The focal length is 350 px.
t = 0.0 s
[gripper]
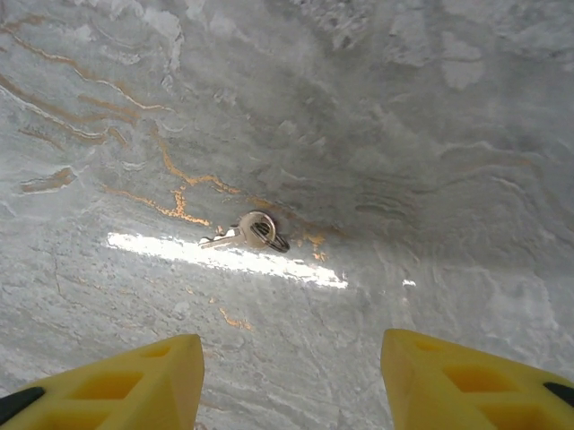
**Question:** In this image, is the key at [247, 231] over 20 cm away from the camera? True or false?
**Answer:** False

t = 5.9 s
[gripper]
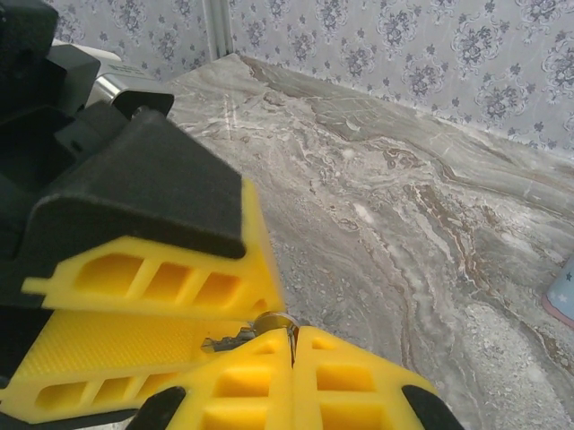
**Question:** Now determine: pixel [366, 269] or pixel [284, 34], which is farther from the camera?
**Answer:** Pixel [284, 34]

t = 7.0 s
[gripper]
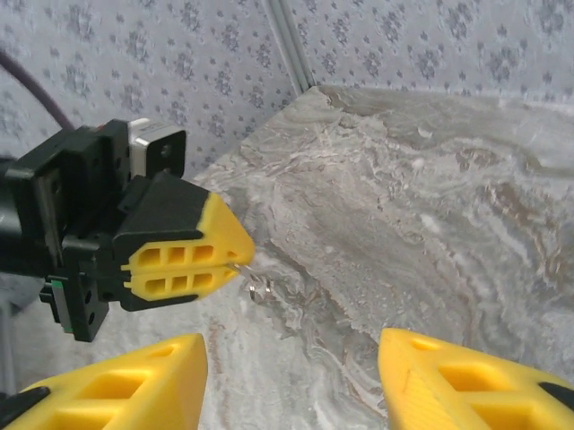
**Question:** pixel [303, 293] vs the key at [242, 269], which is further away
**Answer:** Pixel [303, 293]

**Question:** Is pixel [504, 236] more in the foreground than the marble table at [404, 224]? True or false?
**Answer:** True

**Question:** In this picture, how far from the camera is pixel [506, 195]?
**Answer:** 37.0 cm

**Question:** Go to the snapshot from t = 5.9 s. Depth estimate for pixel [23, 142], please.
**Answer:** 7.6 cm

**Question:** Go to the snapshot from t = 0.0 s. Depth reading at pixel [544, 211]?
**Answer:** 11.1 cm

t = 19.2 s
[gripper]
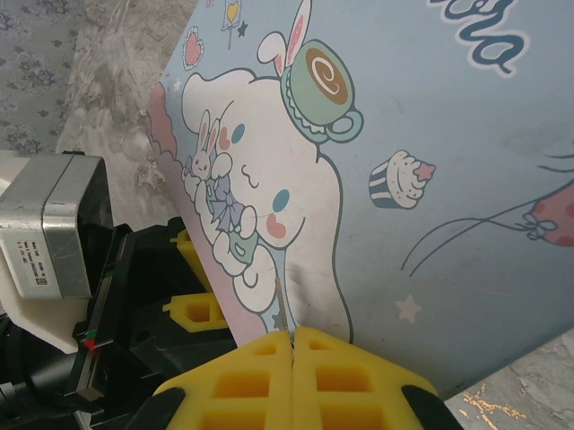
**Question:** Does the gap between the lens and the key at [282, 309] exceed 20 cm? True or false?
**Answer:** False

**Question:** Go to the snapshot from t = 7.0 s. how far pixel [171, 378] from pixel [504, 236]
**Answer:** 35.3 cm

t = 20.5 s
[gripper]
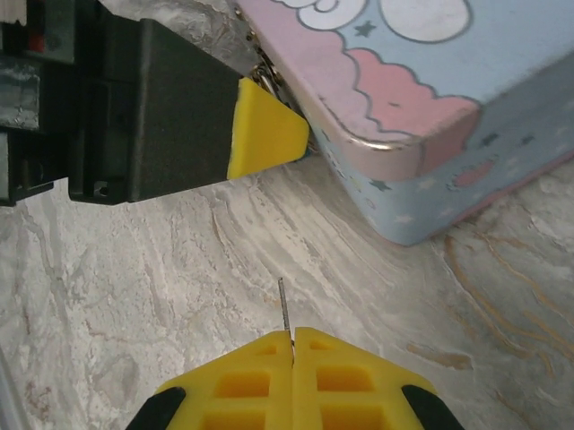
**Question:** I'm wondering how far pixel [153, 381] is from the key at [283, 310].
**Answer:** 9.2 cm

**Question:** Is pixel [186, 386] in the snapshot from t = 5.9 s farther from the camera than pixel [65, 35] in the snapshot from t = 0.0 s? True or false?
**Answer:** False

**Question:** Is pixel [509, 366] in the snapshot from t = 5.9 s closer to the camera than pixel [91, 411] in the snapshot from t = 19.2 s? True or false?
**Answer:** False

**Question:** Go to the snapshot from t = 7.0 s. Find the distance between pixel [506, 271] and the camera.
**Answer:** 31.0 cm

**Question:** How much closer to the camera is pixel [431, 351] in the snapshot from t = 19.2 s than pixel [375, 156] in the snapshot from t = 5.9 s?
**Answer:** 37.5 cm

